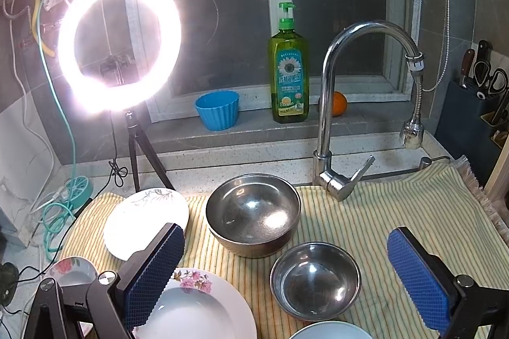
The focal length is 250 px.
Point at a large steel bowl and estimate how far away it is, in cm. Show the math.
Pixel: (253, 214)
Edge pixels: (205, 216), (300, 216)
Apparent size = 300 - 205 = 95 px
Real size: about 13.8 cm
Distance from the camera = focal length * real size / apparent size = 250 * 13.8 / 95 = 36.3 cm
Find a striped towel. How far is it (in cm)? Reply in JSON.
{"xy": [422, 207], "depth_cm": 40.7}
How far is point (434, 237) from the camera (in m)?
0.351
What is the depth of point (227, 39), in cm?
57.5
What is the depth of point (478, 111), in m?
0.446
